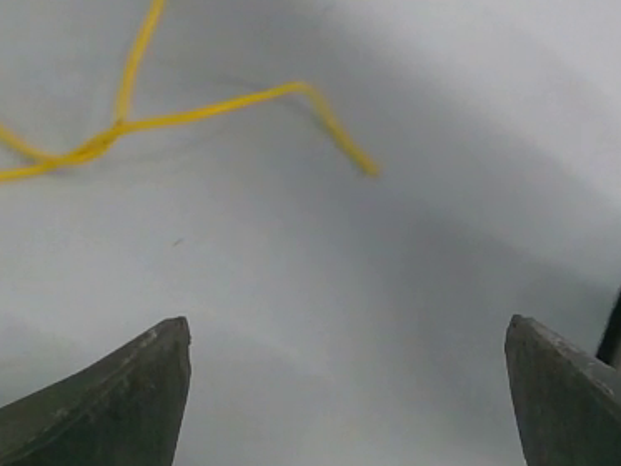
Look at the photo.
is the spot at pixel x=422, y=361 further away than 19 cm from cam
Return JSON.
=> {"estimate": true}
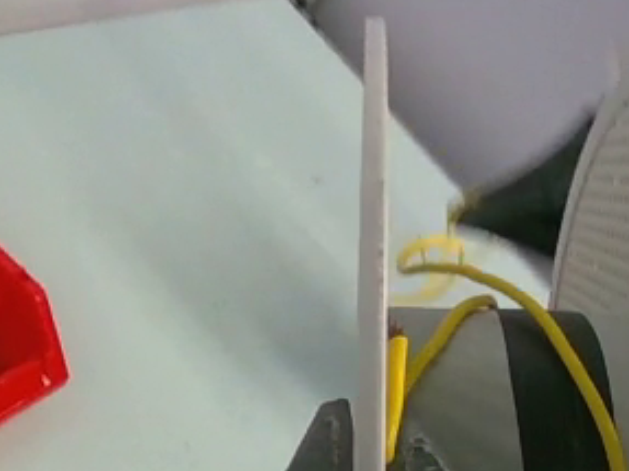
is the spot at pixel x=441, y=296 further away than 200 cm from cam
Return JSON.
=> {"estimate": false}
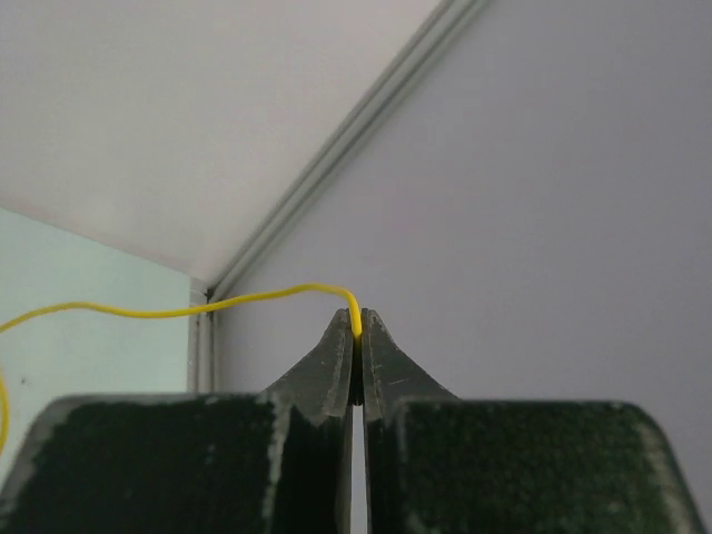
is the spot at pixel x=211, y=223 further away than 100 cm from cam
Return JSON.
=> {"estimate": false}
